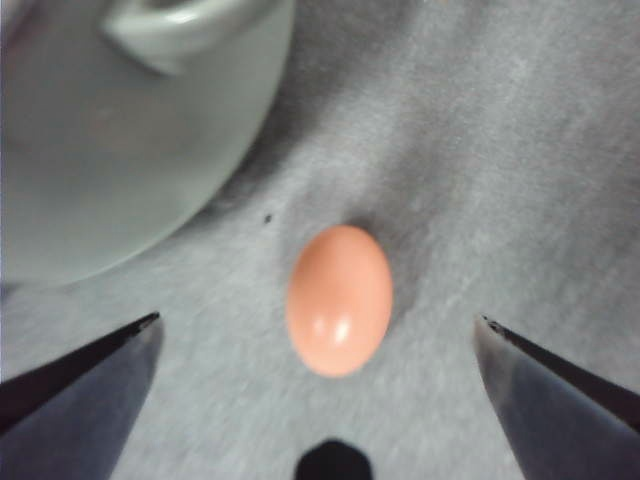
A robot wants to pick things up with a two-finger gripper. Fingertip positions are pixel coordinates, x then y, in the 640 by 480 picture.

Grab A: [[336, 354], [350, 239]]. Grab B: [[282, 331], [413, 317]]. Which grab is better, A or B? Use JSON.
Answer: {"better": "B", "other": "too_narrow"}

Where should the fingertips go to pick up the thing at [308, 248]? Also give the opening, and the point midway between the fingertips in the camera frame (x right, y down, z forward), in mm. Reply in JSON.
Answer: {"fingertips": [[272, 295], [418, 298]], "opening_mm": 64, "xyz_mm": [7, 26, 197]}

